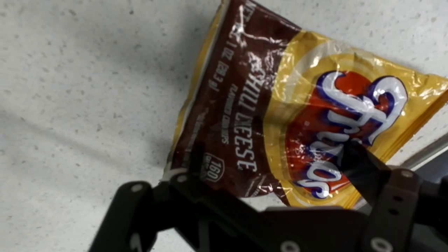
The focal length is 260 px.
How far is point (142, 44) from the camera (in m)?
0.140
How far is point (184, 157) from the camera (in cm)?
15.1
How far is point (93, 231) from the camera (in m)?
0.225
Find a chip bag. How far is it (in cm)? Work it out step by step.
Position in the image: (294, 93)
Opposite edges: (276, 194), (338, 41)
Span in the image = √((338 - 276)² + (194 - 41)²) = 165 px
Real span ≈ 9.4 cm
Distance from the camera = focal length × real span / span in the image = 260 × 9.4 / 165 = 14.8 cm
